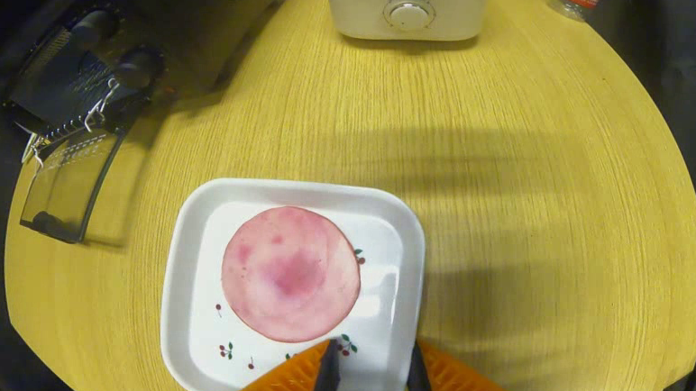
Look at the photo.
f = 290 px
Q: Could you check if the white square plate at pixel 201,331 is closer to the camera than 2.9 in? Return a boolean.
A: false
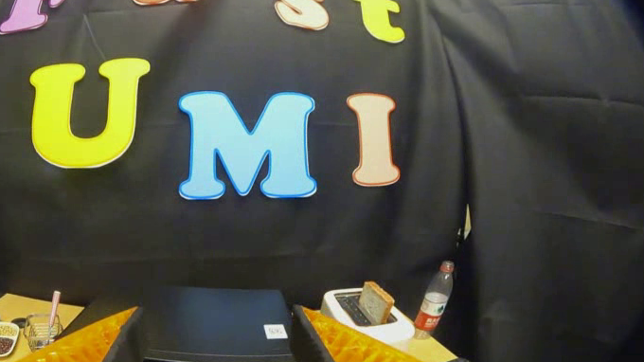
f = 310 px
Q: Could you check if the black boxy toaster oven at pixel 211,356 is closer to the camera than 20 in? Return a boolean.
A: true
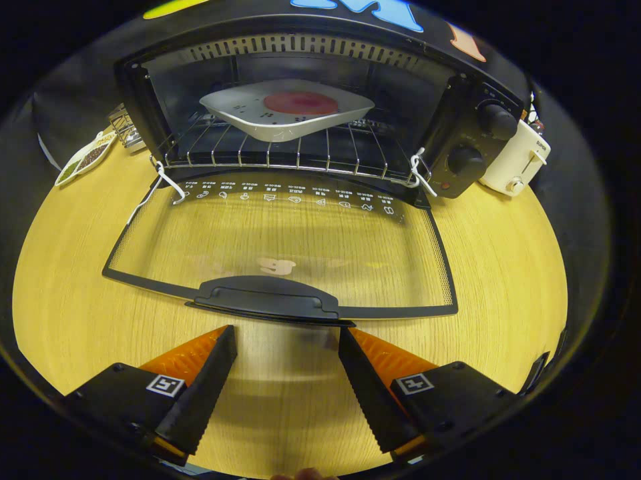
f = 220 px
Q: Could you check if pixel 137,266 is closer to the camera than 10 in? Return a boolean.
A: true
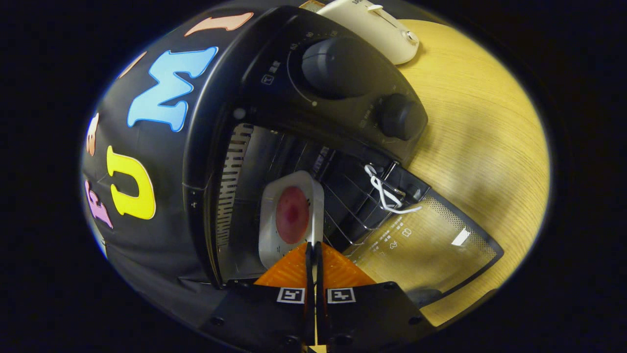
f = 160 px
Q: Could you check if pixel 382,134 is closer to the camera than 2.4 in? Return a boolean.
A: false
